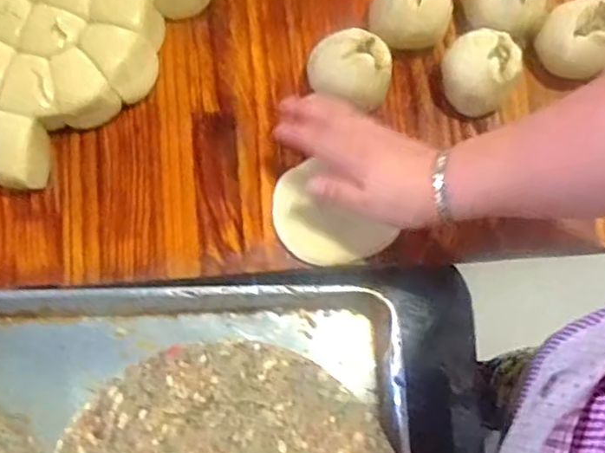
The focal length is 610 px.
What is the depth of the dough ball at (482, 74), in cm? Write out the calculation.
Endpoints: (481, 28), (481, 118)
Actual size ≈ 8.6 cm
Apparent size = 118 - 28 = 90 px
Distance from the camera = focal length · actual size / apparent size = 610 · 8.6 / 90 = 58.3 cm
